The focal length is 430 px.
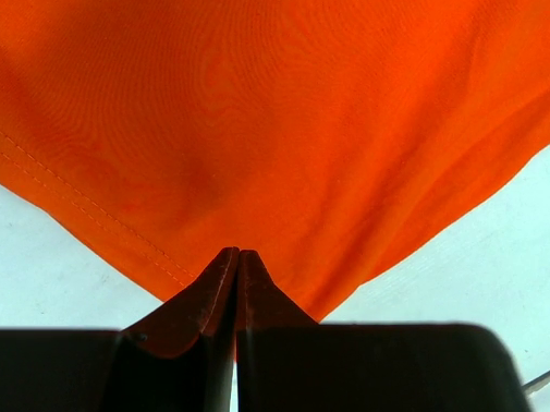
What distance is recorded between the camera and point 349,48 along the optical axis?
0.153m

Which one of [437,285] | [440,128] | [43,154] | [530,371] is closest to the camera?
[43,154]

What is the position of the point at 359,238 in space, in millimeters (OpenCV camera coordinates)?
(40, 15, 201)

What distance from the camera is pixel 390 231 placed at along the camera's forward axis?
203 millimetres

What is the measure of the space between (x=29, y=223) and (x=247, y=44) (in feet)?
0.345

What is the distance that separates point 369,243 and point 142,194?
10.7 cm

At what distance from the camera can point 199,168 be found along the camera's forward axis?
16.3cm

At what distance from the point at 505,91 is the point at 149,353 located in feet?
0.615

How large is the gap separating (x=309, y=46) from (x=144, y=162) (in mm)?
73

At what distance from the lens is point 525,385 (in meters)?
0.321

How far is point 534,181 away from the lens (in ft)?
0.702

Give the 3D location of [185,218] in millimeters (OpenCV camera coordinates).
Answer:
(-36, 5, 172)

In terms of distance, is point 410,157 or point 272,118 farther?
point 410,157

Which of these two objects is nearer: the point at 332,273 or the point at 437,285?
the point at 332,273

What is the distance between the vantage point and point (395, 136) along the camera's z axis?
0.177m

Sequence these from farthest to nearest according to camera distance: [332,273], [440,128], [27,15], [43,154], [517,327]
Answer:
[517,327] > [332,273] > [440,128] > [43,154] > [27,15]

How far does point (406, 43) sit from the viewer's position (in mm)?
157

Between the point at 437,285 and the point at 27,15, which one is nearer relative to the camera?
the point at 27,15

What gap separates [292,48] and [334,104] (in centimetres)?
2.7

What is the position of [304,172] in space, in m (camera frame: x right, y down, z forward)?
(0.012, -0.014, 0.176)

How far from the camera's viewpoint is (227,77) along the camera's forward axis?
0.148 metres

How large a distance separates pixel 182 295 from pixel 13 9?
3.90 inches

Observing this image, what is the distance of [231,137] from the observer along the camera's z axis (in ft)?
0.526
